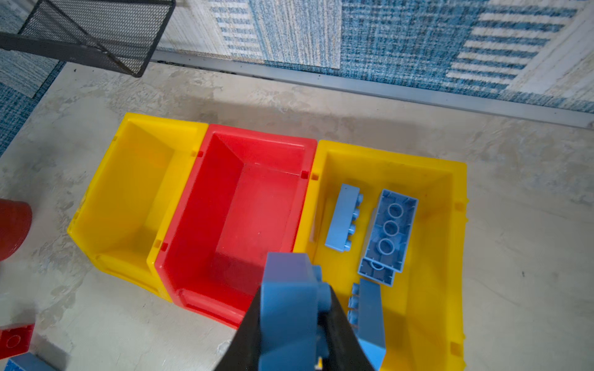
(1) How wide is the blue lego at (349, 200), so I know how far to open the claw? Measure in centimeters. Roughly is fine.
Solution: ~2 cm.
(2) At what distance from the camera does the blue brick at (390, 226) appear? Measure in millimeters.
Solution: ~194 mm.
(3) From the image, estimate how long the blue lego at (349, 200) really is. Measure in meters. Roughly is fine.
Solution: ~0.06 m.
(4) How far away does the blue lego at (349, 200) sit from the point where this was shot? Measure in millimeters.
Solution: ~214 mm.
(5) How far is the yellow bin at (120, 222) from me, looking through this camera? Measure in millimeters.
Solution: ~266 mm.
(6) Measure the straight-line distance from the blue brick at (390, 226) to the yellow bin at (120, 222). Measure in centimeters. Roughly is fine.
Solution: ~32 cm.
